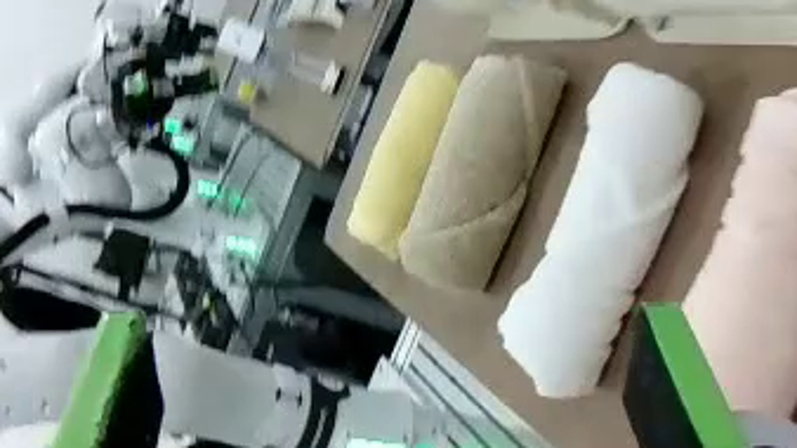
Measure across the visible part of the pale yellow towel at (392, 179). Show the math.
Physical span: about 20.5 cm
Opposite edges: (370, 243), (435, 63)
Span in the image = sqrt((435 - 370)^2 + (243 - 63)^2) = 191 px
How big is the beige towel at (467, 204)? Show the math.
Physical span: about 20.9 cm
Opposite edges: (437, 284), (524, 60)
Span in the image = sqrt((524 - 437)^2 + (284 - 60)^2) = 240 px
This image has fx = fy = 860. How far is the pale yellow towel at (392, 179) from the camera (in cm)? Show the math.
Distance from the camera = focal length * physical span / span in the image = 860 * 20.5 / 191 = 92.3 cm
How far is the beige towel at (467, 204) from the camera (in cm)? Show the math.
Distance from the camera = focal length * physical span / span in the image = 860 * 20.9 / 240 = 74.9 cm
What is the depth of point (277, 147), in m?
2.537
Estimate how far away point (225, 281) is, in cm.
221.5
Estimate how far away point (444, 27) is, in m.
1.128
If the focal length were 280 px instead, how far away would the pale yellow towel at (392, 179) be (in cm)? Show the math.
Distance from the camera = focal length * physical span / span in the image = 280 * 20.5 / 191 = 30.1 cm
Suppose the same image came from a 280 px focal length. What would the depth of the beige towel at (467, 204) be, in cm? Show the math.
Distance from the camera = focal length * physical span / span in the image = 280 * 20.9 / 240 = 24.4 cm
